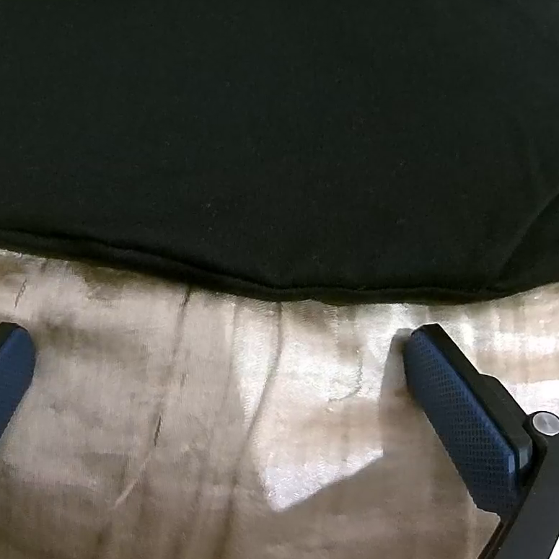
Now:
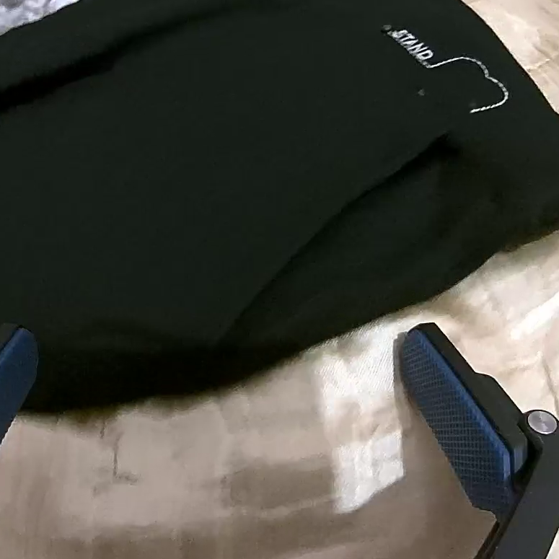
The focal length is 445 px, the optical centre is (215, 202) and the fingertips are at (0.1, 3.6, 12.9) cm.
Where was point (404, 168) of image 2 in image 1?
out of view
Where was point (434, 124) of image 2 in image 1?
out of view
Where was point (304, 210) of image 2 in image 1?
[546, 163]
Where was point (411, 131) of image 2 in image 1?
out of view
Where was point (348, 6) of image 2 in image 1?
[537, 16]
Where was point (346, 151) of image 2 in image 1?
out of view
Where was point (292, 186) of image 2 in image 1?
[531, 140]
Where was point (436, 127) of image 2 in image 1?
out of view
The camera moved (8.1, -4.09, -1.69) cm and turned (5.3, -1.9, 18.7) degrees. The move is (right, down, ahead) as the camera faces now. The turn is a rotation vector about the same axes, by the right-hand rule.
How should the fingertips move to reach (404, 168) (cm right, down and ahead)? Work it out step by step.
In image 1: out of view, so can't triangulate
Depth ≈ 13.5 cm
Right of the camera ≈ 6.1 cm
Down from the camera ≈ -1.1 cm
From the fingertips = (right, down, depth) - fingertips = (6.1, -1.1, 13.5) - (0.1, 3.6, 12.9) = (6.0, -4.7, 0.6) cm
Between the fingers? no
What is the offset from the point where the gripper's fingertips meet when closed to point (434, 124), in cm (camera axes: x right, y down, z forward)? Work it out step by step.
In image 1: out of view, so can't triangulate
Depth ≈ 14.1 cm
Right of the camera ≈ 7.7 cm
Down from the camera ≈ -2.7 cm
From the fingertips = (right, down, depth) - fingertips = (7.7, -2.7, 14.1) - (0.1, 3.6, 12.9) = (7.6, -6.3, 1.2) cm
Between the fingers? no
